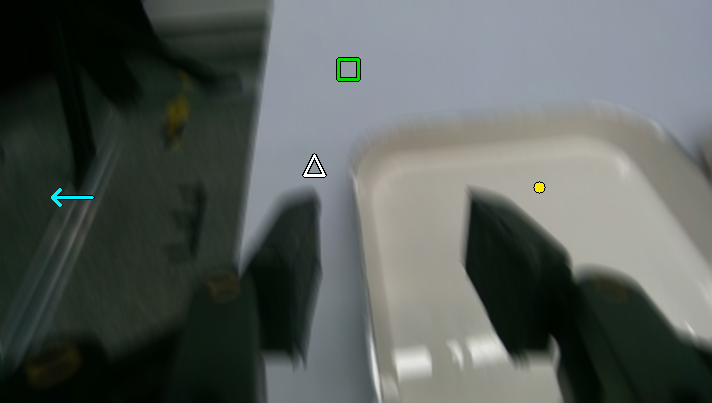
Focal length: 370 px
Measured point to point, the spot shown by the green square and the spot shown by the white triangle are 8.2cm apart.
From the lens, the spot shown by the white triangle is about 19.1cm away.
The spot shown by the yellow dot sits 17.3cm from the camera.
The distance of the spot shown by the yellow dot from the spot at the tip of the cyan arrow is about 121.9cm.
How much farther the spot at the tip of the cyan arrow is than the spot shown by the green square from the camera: 74.5cm.
